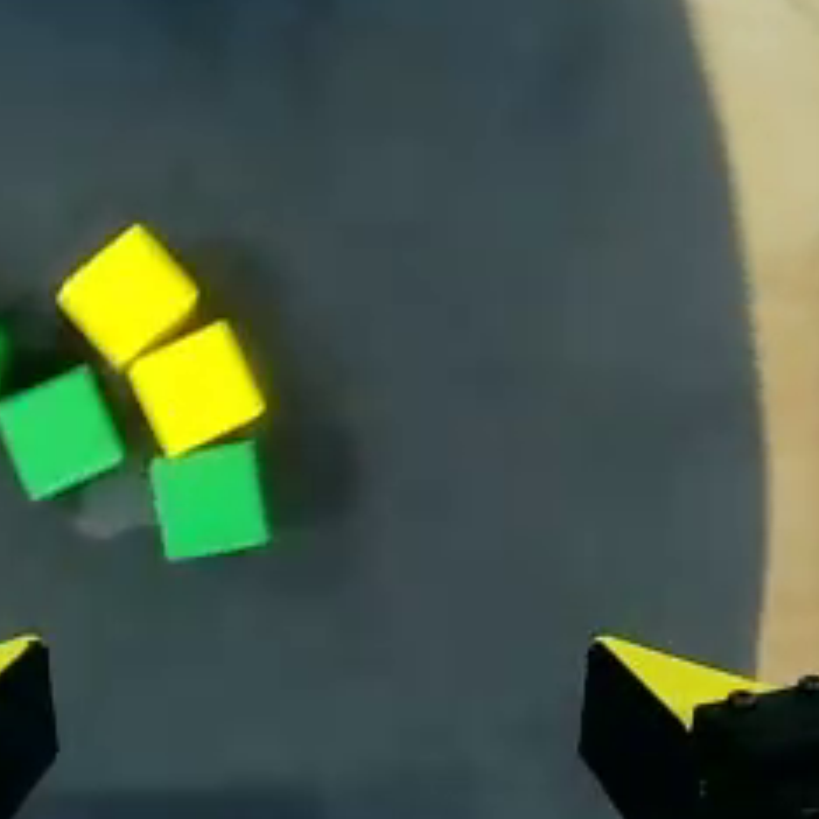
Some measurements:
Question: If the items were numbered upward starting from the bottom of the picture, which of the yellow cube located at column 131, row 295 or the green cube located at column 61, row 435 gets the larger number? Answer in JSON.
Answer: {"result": "the yellow cube"}

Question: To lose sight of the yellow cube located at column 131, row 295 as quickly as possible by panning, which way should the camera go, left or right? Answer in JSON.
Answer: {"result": "right"}

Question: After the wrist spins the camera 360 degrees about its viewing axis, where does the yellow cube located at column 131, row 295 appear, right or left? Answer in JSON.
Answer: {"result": "left"}

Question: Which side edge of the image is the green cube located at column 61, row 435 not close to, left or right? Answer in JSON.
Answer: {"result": "right"}

